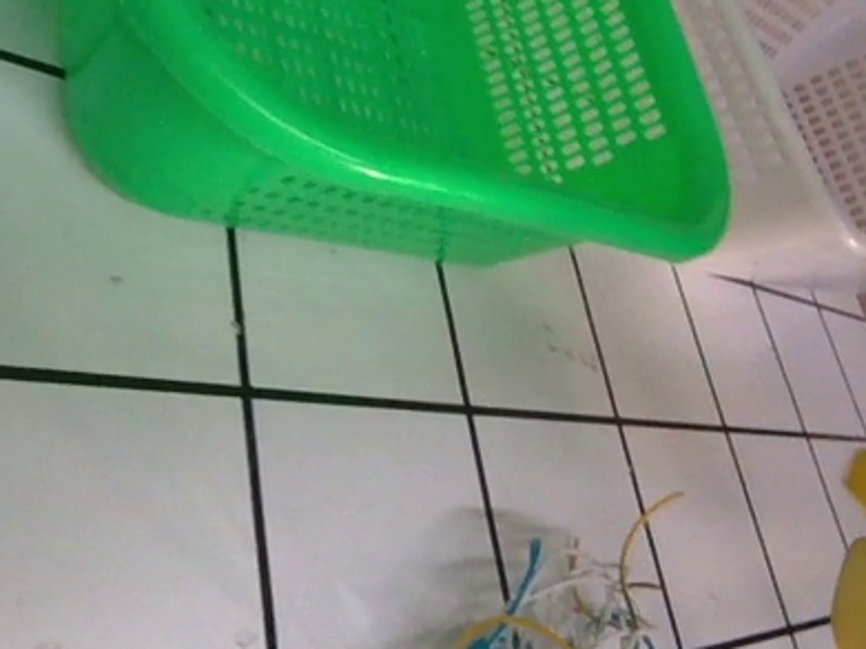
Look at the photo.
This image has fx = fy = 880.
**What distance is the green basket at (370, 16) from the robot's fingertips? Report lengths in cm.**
The green basket at (370, 16) lies roughly 33.3 centimetres from the fingertips.

